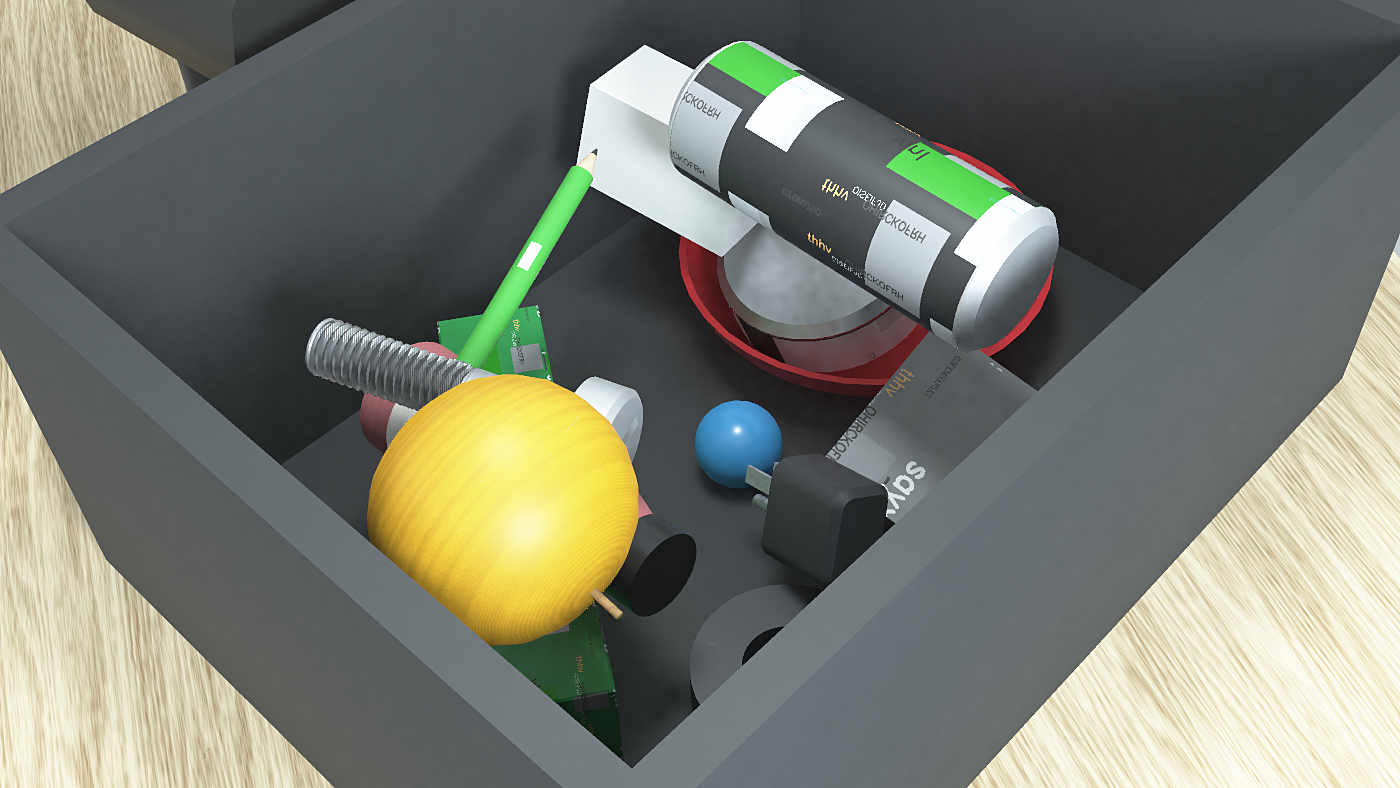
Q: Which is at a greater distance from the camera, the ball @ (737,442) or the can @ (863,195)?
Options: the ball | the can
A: the ball
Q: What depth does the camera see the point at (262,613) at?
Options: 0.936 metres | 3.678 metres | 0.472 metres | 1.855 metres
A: 0.472 metres
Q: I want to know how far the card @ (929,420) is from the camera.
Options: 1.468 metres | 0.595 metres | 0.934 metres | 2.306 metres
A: 0.595 metres
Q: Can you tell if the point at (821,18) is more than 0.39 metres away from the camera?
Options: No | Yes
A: Yes
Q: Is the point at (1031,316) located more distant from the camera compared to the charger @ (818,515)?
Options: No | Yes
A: Yes
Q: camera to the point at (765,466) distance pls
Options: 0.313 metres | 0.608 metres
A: 0.608 metres
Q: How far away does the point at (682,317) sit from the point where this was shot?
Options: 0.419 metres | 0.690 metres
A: 0.690 metres
